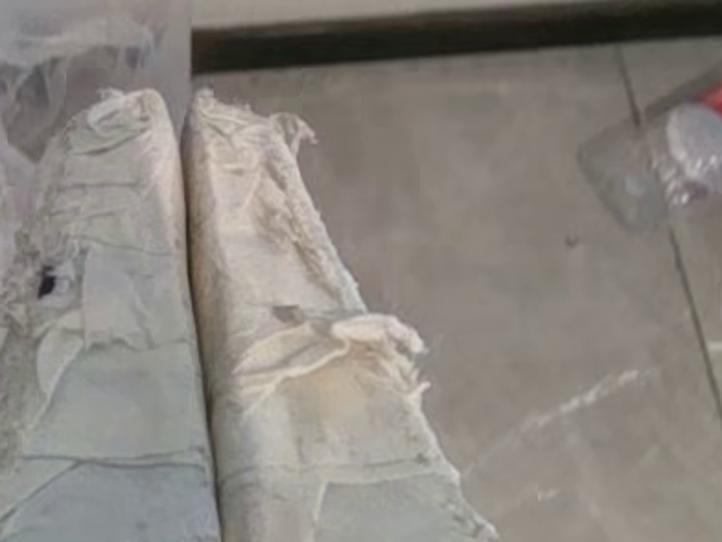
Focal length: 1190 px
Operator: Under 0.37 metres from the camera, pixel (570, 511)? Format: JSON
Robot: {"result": false}
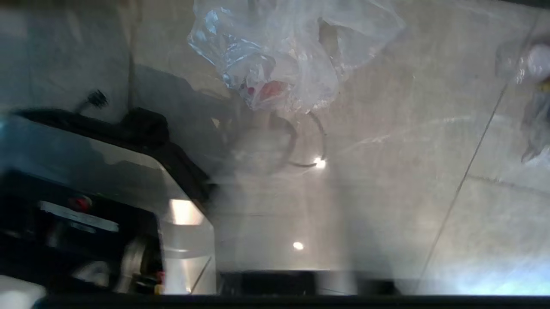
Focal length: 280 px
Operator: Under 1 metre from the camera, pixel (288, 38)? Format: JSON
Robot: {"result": true}
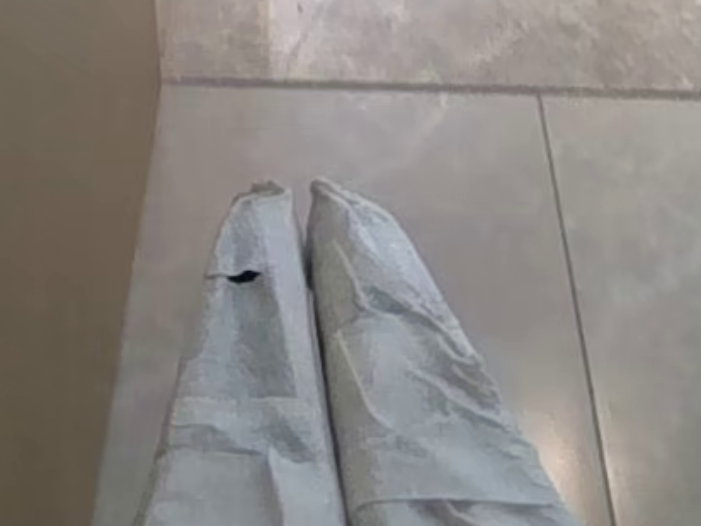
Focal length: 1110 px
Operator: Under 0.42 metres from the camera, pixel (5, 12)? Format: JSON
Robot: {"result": false}
